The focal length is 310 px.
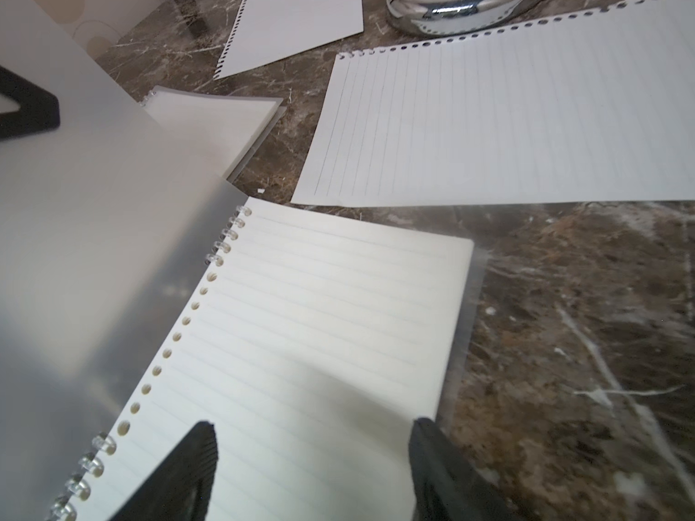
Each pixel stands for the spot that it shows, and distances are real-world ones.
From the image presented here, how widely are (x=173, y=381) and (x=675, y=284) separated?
23.7cm

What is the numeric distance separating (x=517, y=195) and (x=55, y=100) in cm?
24.6

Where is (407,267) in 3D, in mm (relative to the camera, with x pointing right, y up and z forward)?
(31, -4, 170)

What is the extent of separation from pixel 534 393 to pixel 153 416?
0.179 m

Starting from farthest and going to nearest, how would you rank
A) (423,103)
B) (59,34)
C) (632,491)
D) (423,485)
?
(423,103), (59,34), (632,491), (423,485)

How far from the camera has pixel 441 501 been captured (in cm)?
7.8

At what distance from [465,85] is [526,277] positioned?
15.1 centimetres

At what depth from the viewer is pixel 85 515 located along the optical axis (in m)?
0.132

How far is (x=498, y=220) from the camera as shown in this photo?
0.177 m

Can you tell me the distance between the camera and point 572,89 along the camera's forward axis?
0.215 metres

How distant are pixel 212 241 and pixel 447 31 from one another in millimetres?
256

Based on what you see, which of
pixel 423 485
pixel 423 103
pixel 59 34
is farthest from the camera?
pixel 423 103

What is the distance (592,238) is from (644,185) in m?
0.040

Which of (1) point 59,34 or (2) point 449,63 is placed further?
(2) point 449,63

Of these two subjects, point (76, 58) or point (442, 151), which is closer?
point (76, 58)

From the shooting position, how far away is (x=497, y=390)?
13.6 centimetres

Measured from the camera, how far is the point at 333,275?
6.86 inches

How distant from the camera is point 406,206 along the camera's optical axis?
0.193 m

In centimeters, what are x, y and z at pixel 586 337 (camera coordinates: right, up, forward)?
(9.8, -3.0, 14.1)

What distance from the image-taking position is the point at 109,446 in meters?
0.146

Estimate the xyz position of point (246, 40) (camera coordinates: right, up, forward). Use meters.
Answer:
(-0.127, 0.256, 0.372)

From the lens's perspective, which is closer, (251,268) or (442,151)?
(251,268)

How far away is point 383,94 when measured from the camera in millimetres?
254
